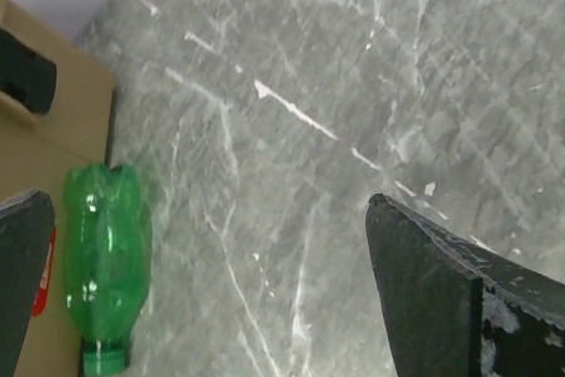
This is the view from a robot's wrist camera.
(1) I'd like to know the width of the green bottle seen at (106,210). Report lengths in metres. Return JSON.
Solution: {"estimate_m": 0.063}
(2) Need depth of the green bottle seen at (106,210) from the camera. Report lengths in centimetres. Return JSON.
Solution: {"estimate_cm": 42.1}
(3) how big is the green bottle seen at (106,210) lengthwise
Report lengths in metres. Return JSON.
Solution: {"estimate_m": 0.154}
